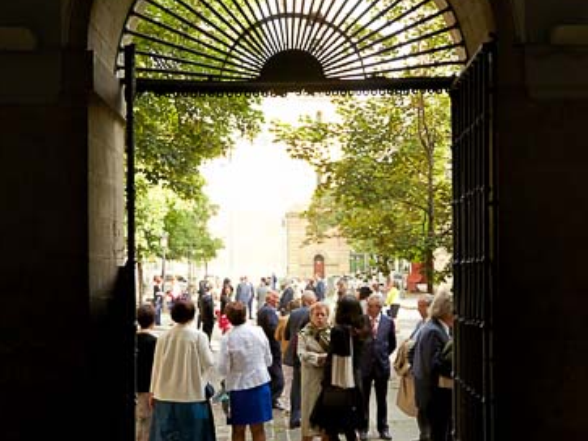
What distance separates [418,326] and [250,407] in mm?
1851

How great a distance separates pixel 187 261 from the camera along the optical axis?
51640 mm

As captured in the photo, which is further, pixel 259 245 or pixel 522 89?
pixel 259 245

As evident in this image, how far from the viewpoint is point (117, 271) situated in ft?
19.8

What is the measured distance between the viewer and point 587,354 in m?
5.42

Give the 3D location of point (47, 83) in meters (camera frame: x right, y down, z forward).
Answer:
(-1.46, -0.81, 5.38)

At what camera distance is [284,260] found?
204 ft

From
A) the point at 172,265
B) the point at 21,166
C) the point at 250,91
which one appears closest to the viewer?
the point at 21,166

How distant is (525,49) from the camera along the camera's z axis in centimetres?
546

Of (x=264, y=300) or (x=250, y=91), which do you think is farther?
(x=264, y=300)

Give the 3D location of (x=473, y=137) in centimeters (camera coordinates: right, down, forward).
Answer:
(116, -53, 585)

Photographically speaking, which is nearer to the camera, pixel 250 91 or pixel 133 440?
pixel 133 440

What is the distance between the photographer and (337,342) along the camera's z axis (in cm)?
700

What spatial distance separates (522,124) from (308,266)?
54800mm

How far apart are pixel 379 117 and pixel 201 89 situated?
23.5 ft

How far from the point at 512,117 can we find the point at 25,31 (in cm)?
293

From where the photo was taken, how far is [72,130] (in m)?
5.39

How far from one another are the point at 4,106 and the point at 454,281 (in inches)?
128

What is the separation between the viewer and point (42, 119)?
5397 mm

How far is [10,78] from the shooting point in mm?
5374

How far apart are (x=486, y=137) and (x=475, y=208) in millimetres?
580

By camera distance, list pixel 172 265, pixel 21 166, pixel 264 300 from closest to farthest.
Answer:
1. pixel 21 166
2. pixel 264 300
3. pixel 172 265

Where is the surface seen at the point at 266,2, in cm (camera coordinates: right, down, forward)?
(-20, -158, 662)
